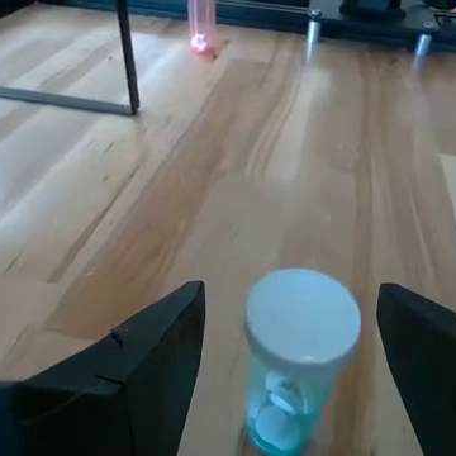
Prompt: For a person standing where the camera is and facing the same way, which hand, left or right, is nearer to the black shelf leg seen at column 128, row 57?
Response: left

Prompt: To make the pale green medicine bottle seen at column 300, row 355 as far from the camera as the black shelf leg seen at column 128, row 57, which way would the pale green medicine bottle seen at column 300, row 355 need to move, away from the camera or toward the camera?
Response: away from the camera

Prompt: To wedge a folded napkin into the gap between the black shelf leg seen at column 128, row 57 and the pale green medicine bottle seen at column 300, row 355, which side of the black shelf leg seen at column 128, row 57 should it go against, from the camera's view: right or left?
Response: right

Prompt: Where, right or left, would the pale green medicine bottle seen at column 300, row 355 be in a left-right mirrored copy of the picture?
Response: left

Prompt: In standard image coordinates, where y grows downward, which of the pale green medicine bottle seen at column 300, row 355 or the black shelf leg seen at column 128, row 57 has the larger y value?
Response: the pale green medicine bottle

